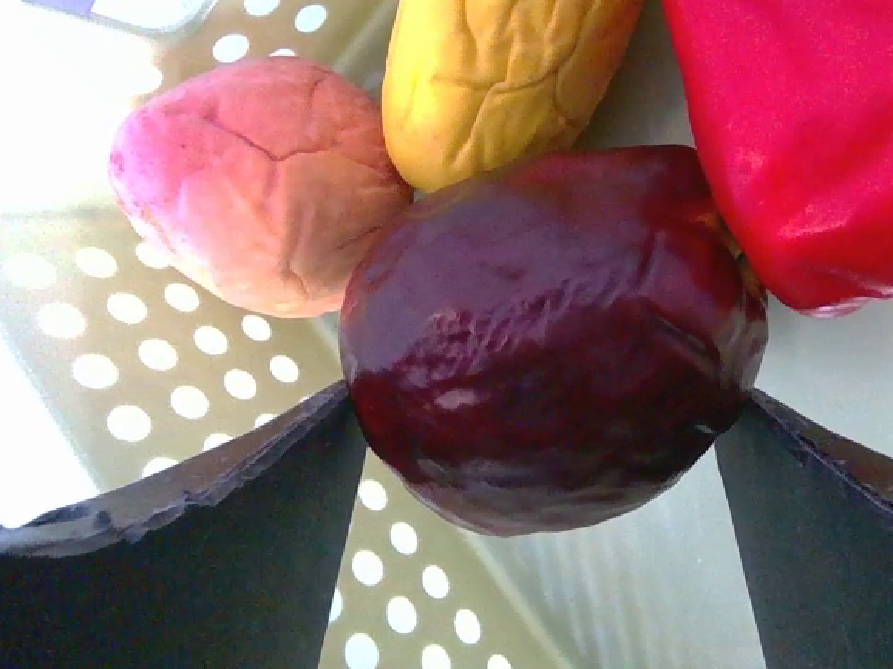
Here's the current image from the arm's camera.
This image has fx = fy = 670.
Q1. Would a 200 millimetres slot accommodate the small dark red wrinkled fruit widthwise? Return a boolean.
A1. True

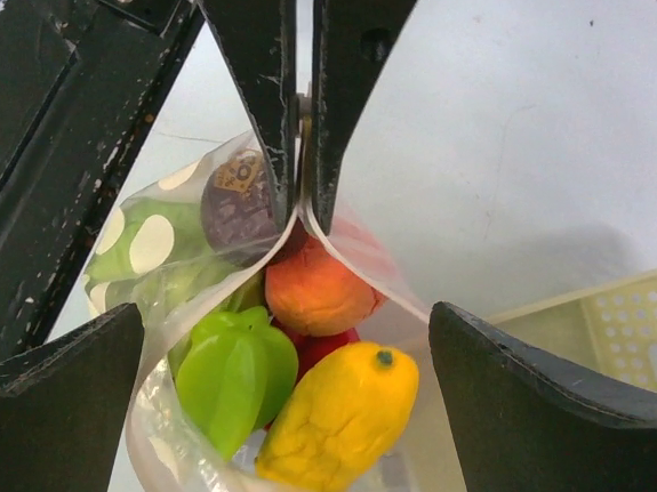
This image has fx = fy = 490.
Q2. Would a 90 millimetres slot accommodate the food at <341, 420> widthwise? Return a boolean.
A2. True

